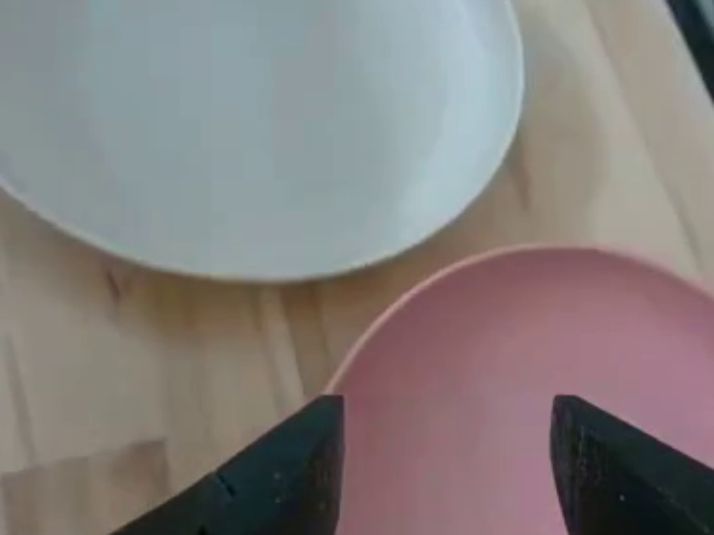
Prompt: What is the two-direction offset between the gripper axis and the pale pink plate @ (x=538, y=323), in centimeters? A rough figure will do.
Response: You'd move 4 cm right and 3 cm down.

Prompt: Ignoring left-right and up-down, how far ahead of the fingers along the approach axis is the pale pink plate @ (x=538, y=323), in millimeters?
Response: Something like 121 mm.

